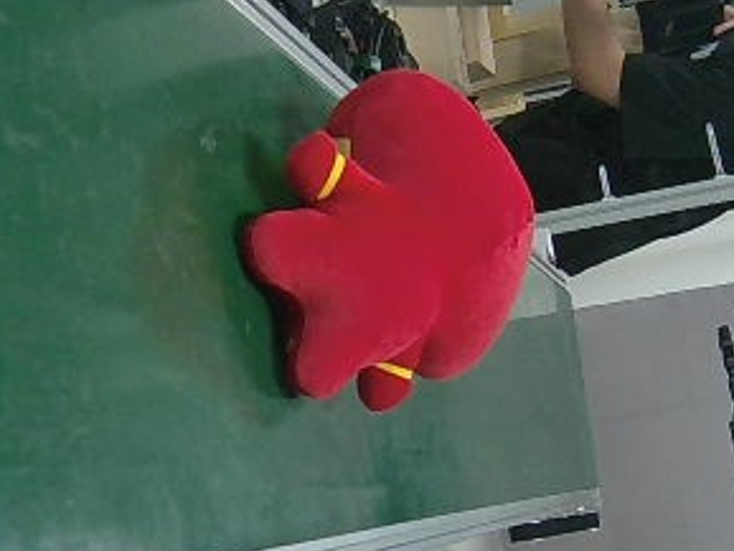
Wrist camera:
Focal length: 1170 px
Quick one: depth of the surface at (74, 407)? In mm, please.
365 millimetres.
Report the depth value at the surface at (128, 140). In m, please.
0.435 metres or so.
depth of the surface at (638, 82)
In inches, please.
75.8 inches from the camera.
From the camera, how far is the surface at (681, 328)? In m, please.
The depth is 1.767 metres.
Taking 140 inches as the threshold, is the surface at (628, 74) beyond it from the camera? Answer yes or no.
no
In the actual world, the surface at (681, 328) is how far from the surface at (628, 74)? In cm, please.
44.4 centimetres or so.
